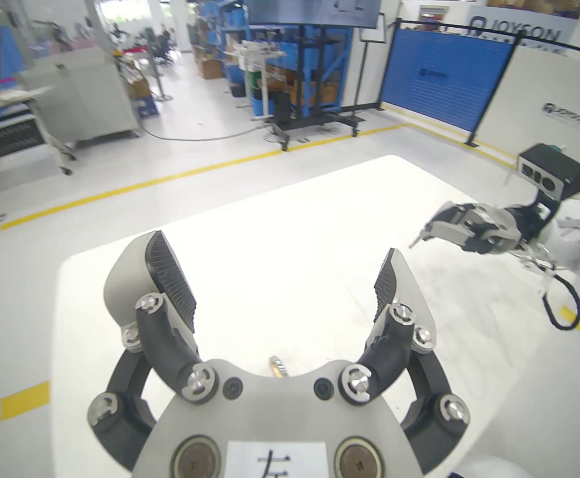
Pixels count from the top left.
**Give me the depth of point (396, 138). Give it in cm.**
about 245.6 centimetres

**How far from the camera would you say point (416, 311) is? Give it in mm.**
about 89 millimetres

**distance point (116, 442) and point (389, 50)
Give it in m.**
about 3.876 metres

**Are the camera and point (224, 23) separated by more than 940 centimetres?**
no

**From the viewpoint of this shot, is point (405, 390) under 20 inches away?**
yes

